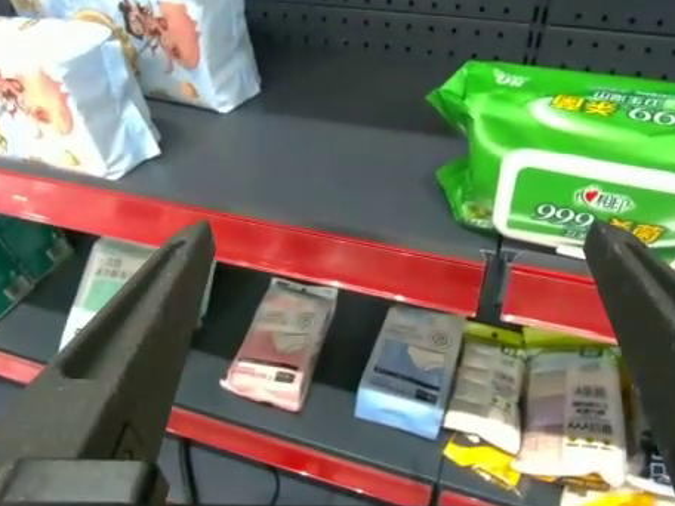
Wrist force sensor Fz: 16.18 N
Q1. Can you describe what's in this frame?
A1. A gripper's two dark fingers reach toward dark store shelves with red edge strips, holding assorted packaged goods.

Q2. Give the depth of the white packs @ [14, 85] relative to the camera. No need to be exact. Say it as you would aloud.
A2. three hundred seventy-one millimetres

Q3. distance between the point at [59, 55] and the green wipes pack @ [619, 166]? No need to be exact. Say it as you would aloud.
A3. three hundred sixty-six millimetres

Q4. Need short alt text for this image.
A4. Gripper facing shelves of packaged goods

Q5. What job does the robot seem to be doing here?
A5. Possibly picking or restocking shelf items

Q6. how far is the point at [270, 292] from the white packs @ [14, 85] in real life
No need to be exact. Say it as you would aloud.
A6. four hundred eighty-seven millimetres

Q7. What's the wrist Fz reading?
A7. 16.18 N

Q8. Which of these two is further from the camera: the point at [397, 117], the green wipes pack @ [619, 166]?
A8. the point at [397, 117]

